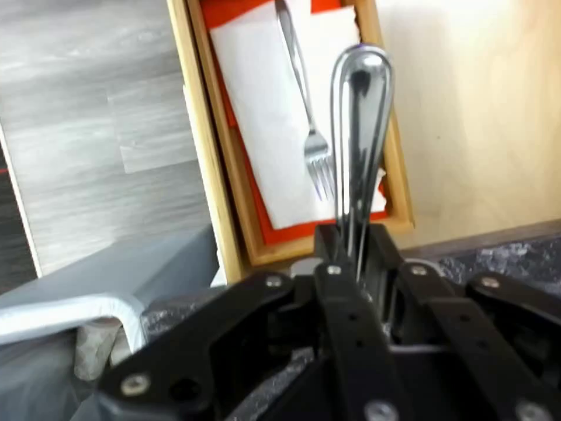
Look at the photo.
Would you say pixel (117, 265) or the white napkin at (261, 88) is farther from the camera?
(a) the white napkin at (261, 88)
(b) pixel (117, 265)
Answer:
b
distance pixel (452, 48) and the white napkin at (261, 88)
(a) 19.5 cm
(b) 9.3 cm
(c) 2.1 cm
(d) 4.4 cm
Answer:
a
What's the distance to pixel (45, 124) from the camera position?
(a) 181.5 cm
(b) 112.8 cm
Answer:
b
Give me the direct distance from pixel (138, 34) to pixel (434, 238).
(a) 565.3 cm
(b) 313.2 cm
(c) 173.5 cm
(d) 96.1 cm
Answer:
d
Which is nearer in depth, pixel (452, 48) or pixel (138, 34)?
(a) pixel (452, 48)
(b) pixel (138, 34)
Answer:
a
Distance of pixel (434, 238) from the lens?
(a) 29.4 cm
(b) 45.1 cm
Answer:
b
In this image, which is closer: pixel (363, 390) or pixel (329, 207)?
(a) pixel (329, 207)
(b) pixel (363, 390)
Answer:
b
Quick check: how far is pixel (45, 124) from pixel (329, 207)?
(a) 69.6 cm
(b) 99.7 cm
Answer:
b
